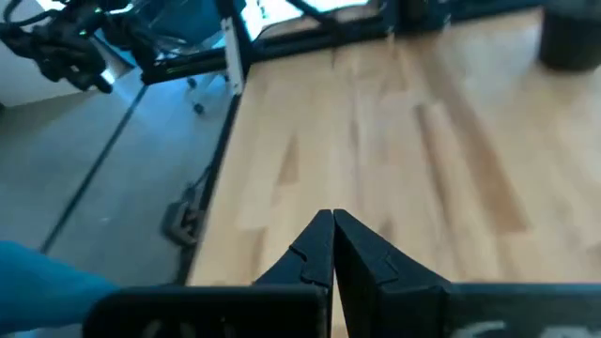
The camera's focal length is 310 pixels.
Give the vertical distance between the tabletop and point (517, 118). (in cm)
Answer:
0.0 cm
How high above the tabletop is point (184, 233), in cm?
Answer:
3.8 cm
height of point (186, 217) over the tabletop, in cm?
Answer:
4.2 cm
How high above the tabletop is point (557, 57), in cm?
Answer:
2.8 cm
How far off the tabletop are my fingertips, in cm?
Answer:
24.8 cm
